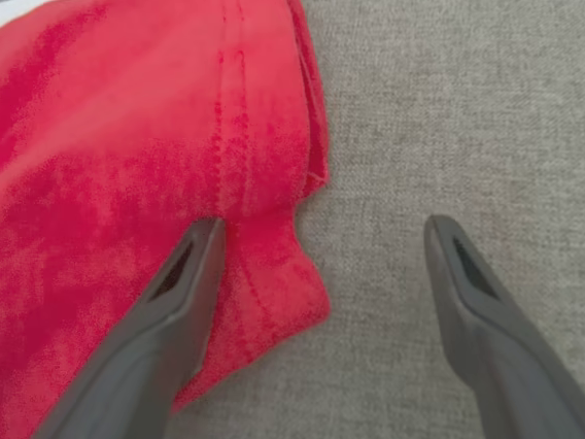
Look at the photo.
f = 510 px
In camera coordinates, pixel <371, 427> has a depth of 9.9 cm.
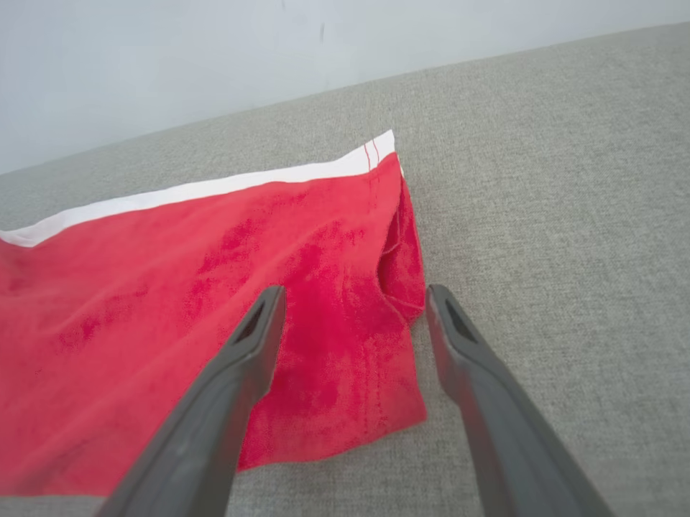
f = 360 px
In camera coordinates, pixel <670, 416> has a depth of 9.8 cm.
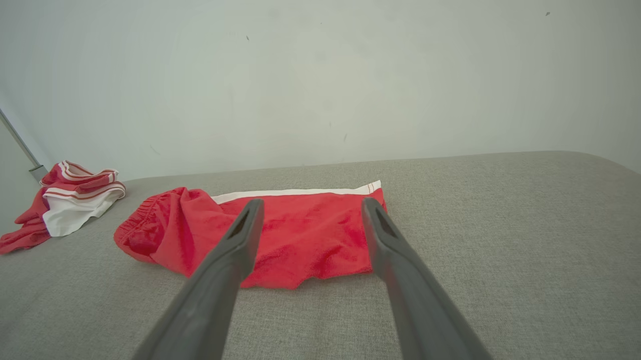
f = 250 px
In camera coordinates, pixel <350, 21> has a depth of 47.6 cm.
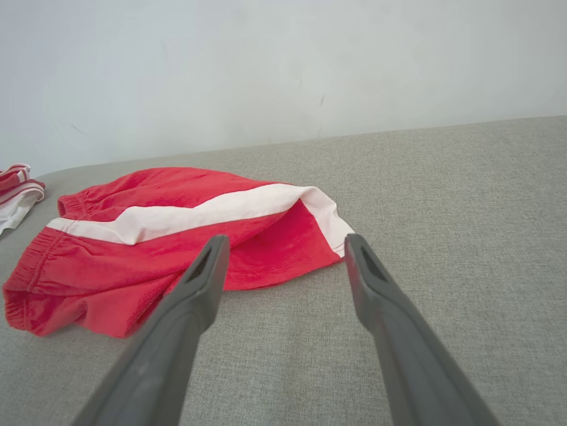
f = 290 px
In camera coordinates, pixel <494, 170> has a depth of 26.8 cm.
